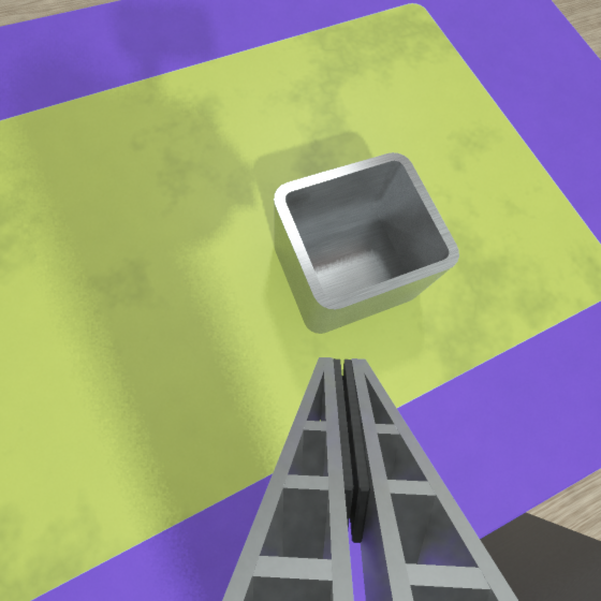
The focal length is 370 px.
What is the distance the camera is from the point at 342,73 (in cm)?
34.8

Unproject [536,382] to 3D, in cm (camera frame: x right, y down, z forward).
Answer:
(17.4, 6.0, 27.3)

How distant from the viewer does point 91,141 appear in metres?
0.307

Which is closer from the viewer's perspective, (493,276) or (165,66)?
(493,276)

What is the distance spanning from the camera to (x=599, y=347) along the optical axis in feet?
0.936

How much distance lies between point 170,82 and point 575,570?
90.8 cm

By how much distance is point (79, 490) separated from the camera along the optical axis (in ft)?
0.760

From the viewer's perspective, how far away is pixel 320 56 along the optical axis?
1.154 feet

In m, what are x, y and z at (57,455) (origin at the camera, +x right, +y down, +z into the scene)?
(-0.155, 0.099, 0.237)

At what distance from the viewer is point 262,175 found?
0.309m

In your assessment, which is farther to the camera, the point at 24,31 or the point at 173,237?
the point at 24,31

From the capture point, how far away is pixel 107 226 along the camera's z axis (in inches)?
11.23

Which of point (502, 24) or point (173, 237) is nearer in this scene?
point (173, 237)

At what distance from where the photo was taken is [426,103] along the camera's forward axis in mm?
344

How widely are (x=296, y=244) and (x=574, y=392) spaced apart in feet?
0.767

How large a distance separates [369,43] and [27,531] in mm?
474

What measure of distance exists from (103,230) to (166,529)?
0.702ft
